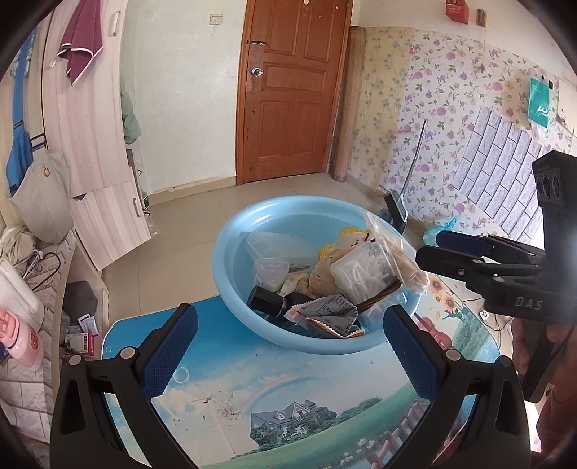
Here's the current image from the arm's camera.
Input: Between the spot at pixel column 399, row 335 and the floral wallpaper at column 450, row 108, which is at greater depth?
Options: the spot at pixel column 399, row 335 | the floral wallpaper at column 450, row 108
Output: the floral wallpaper at column 450, row 108
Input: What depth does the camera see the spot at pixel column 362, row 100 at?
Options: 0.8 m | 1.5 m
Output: 1.5 m
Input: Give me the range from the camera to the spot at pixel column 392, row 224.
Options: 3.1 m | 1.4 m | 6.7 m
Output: 1.4 m
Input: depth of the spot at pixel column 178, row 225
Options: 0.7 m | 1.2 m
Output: 1.2 m
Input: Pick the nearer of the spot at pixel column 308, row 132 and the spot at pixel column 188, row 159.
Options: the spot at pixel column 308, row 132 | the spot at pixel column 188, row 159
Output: the spot at pixel column 188, row 159
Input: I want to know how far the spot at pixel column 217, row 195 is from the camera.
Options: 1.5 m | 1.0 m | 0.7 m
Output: 1.5 m
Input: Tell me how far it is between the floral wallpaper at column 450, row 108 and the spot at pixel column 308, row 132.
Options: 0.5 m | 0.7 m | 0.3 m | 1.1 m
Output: 1.1 m
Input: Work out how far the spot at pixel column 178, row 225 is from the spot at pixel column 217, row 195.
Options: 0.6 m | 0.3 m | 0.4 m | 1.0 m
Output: 0.4 m
